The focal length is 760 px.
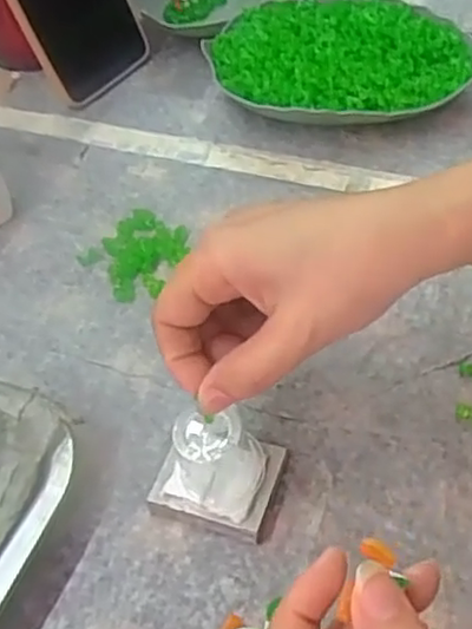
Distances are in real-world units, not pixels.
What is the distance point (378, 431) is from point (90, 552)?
13.4cm

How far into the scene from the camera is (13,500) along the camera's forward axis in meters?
0.34

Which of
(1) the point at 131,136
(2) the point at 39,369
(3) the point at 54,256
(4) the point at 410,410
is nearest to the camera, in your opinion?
(4) the point at 410,410

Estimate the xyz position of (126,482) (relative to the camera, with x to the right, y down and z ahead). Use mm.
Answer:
(-48, 74, 349)

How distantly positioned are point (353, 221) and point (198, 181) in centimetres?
20.3

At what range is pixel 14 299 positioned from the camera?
16.56 inches

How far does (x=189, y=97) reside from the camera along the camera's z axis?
1.663 ft

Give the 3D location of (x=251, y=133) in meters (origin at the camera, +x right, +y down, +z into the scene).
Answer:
(0.010, -0.114, 0.475)

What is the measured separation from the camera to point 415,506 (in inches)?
12.68

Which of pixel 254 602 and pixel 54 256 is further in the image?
pixel 54 256

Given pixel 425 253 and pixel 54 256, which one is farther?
pixel 54 256

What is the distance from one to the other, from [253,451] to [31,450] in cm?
9.9

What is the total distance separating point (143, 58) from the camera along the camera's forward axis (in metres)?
0.53

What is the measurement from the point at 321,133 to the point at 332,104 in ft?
0.07

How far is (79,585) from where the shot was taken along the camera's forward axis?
0.33 meters

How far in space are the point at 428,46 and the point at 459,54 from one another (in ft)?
0.06

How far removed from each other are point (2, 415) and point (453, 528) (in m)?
0.20

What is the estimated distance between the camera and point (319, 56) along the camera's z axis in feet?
1.53

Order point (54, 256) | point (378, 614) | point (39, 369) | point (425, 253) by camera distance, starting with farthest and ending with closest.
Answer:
point (54, 256) > point (39, 369) > point (425, 253) > point (378, 614)

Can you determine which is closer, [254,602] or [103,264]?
[254,602]

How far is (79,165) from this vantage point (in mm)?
479

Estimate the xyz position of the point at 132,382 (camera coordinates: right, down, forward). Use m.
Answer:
(-0.050, 0.033, 0.379)

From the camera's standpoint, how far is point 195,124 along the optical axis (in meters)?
0.49
